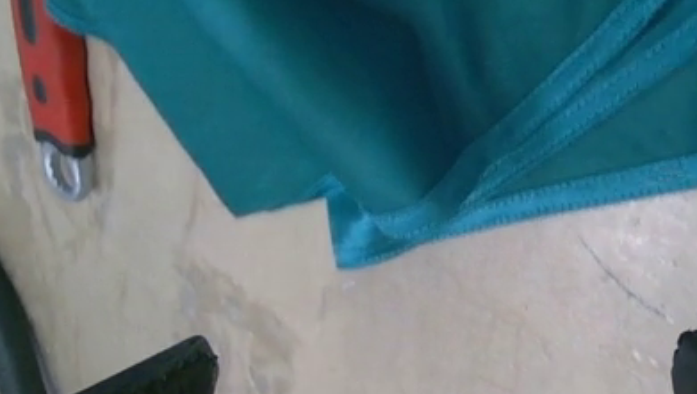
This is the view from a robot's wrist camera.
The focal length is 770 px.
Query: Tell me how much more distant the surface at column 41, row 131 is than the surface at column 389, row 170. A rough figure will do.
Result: About 188 millimeters.
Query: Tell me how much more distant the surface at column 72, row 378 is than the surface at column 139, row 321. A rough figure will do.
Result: About 78 millimeters.
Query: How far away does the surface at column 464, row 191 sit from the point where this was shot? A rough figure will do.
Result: About 224 millimeters.
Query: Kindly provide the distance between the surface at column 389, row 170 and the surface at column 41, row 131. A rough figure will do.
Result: About 242 millimeters.
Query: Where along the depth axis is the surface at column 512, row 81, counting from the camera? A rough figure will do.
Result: About 214 millimeters.
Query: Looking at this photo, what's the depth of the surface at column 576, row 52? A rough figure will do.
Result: About 199 millimeters.
